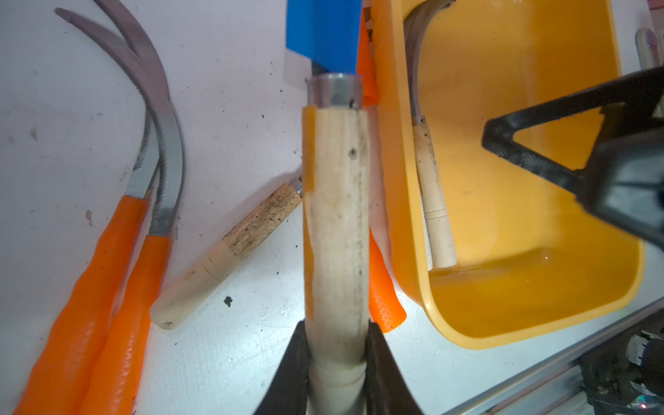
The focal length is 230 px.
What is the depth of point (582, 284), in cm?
21.4
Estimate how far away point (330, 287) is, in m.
0.069
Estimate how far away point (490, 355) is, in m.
0.249
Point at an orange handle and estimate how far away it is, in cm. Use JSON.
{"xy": [63, 366], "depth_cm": 14.4}
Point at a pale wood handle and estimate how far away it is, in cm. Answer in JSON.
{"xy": [443, 251], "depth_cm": 21.3}
